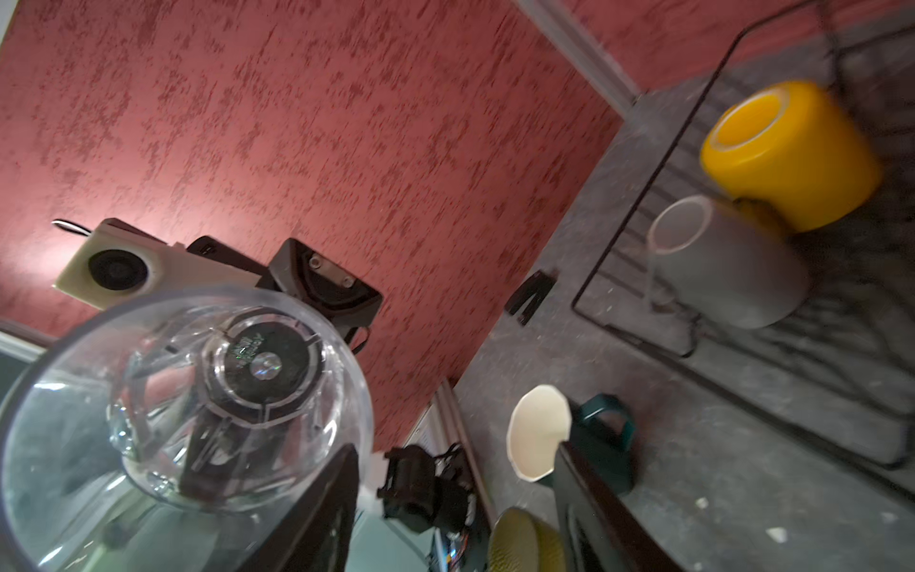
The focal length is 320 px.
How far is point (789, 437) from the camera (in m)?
0.25
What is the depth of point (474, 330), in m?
0.79
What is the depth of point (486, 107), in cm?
66.6
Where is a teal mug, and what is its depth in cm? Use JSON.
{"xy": [551, 420], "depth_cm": 34.6}
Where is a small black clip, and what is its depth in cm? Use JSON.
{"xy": [535, 289], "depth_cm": 60.2}
